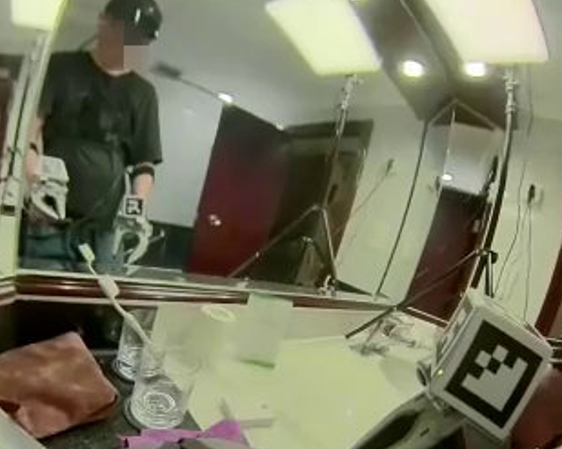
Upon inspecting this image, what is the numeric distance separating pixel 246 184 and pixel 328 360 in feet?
5.625

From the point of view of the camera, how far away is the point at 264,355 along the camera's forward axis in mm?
521

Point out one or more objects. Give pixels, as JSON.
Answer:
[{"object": "toothbrush", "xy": [113, 302]}]

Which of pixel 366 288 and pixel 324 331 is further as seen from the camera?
pixel 366 288

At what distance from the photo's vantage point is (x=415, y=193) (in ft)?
5.630

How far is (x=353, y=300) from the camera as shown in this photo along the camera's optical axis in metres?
0.928

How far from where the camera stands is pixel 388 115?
1.922 meters

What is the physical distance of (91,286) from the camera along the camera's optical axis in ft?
1.077

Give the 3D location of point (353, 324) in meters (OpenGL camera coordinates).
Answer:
(0.271, -0.336, -0.966)

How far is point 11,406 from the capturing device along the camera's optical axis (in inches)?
5.45

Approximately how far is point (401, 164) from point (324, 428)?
170.2cm

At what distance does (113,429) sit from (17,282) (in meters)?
0.243

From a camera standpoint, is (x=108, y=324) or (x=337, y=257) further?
(x=337, y=257)

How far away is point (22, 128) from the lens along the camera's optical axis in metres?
0.248

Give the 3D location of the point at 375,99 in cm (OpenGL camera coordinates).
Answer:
(66.5, 85.2, -197.3)

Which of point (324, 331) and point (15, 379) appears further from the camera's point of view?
point (324, 331)

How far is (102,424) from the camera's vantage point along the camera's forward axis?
20.7cm

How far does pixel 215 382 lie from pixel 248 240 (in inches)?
75.44
